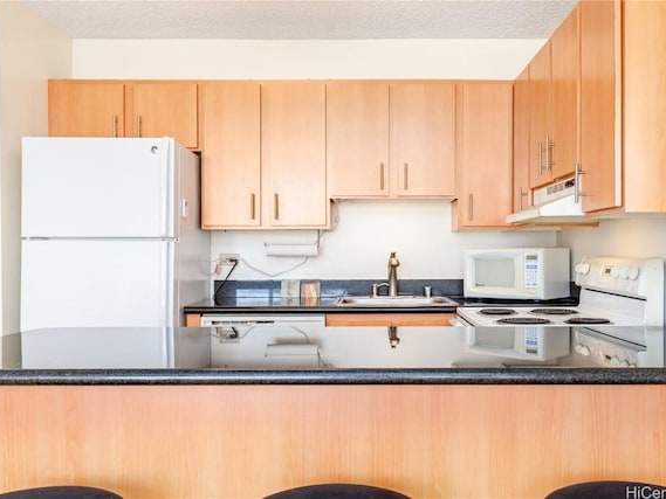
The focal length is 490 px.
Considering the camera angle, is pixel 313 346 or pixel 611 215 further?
pixel 611 215

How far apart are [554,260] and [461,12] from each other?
148 centimetres

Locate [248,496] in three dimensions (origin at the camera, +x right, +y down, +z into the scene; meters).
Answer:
(-0.19, 0.57, 1.15)

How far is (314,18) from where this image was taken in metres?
2.81

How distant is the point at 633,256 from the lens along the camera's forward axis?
85.0 inches

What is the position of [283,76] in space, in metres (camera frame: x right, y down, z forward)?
(-0.31, -1.09, 3.12)

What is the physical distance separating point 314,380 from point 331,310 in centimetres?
162

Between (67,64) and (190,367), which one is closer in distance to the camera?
(190,367)

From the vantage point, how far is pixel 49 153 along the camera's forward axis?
2.46 meters

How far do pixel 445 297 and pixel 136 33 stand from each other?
252cm

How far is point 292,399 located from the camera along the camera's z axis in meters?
1.14

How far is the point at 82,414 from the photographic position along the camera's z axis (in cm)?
116

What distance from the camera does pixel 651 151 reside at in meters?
1.55

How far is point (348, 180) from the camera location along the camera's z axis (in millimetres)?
2883

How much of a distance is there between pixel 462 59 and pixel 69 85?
2.36 meters

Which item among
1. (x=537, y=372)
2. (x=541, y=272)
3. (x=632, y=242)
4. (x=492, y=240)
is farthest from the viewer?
(x=492, y=240)

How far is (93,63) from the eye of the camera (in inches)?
124

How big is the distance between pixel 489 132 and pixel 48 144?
2.34 m

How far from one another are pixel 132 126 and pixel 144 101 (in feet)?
0.54

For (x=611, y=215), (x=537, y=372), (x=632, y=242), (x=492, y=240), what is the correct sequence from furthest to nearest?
(x=492, y=240)
(x=632, y=242)
(x=611, y=215)
(x=537, y=372)

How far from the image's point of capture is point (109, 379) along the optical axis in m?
1.00

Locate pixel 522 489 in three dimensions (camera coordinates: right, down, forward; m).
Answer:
(0.44, 0.55, 1.12)
